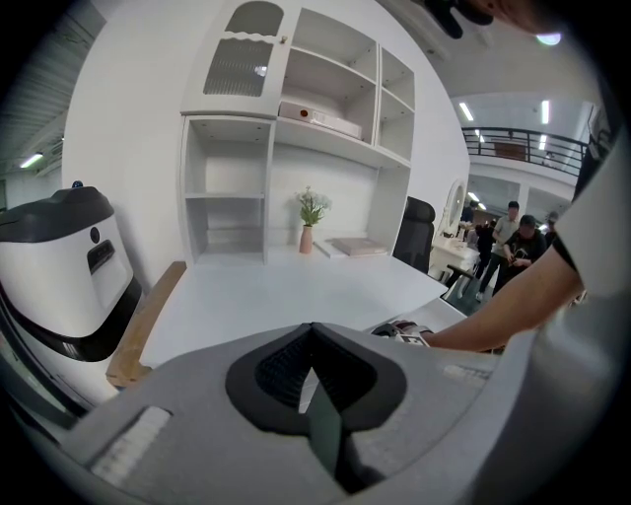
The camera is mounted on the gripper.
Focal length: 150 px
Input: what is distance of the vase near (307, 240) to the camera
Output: 69.6 centimetres.
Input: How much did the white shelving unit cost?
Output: I can't tell from the photo how much the shelving unit cost.
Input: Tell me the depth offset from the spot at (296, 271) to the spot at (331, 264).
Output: 9.2 centimetres.
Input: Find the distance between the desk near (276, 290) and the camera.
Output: 41.6 centimetres.
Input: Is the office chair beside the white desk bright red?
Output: No, the office chair beside the desk is black.
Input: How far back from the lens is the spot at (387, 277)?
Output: 57.9 centimetres.
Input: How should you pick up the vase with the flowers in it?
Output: Grip it gently and keep it upright.
